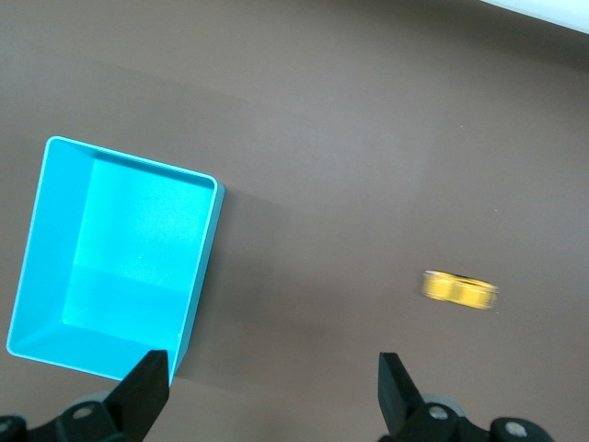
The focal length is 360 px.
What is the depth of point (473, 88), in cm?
57.7
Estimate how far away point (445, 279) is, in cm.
60.5
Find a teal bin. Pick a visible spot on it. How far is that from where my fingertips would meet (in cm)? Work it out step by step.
Where the fingertips would meet: at (274, 359), depth ≈ 16.4 cm
Teal bin: at (123, 225), depth ≈ 59.6 cm
Forward = object depth - fingertip depth = 59.6 - 16.4 = 43.2 cm
Right of the fingertips ≈ -28.1 cm
Down from the fingertips ≈ -6.2 cm
Straight-line distance = √(forward² + right² + down²) = √(43.2² + (-28.1)² + (-6.2)²) = 51.9 cm
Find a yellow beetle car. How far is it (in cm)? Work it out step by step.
Pixel: (443, 285)
Edge pixels: (423, 282), (496, 297)
Size in the image = √((496 - 423)² + (297 - 282)²) = 75 px
True size ≈ 13.0 cm
Distance from the camera = focal length × true size / size in the image = 360 × 13.0 / 75 = 62.4 cm
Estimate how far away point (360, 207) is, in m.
0.60
